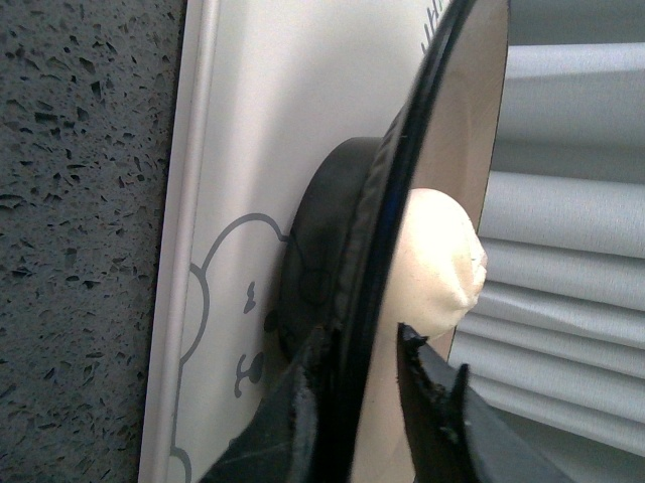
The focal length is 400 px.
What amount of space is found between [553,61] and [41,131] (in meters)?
0.363

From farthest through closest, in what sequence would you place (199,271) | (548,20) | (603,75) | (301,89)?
1. (548,20)
2. (603,75)
3. (301,89)
4. (199,271)

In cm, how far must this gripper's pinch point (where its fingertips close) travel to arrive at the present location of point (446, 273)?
4.8

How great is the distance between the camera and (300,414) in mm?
66

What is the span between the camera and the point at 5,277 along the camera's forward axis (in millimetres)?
73

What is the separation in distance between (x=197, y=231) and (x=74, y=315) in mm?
35

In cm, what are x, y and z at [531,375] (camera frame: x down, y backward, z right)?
(11.0, -33.9, 17.7)

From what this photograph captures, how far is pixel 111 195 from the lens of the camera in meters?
0.089

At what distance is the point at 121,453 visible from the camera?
10.3 centimetres

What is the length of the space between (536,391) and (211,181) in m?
0.339

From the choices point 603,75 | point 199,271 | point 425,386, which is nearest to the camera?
point 425,386

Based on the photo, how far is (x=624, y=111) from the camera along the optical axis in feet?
1.017

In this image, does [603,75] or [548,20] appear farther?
[548,20]

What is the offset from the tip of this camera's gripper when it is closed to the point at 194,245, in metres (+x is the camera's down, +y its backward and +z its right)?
(-0.023, -0.007, -0.042)

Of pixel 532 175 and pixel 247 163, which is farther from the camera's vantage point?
pixel 532 175

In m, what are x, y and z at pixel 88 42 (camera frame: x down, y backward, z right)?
(-0.041, -0.080, -0.047)

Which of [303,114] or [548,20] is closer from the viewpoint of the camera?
[303,114]

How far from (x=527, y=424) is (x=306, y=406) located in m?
0.366

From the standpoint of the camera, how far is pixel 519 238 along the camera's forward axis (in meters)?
0.343

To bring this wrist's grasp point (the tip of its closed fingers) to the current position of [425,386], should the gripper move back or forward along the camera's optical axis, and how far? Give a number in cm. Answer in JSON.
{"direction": "back", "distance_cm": 2.3}

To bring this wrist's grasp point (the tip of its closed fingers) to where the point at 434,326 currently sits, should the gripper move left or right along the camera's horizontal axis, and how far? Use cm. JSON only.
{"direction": "right", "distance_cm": 3.0}

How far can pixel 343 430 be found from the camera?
7.5 centimetres

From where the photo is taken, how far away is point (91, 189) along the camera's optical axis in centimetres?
8.5

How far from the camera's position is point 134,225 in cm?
9.6

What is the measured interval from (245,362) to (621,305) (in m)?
0.306

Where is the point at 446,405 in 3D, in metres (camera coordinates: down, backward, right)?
(0.028, -0.070, 0.022)

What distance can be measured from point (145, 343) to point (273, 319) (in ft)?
0.176
